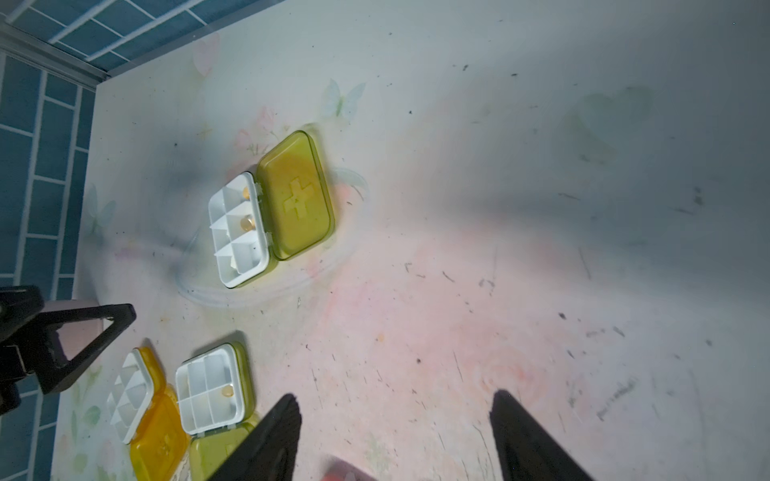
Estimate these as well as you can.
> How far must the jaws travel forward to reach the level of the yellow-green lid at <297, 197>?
0.176 m
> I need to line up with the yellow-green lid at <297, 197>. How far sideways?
left: 0.085 m
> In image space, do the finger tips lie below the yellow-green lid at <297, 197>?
yes
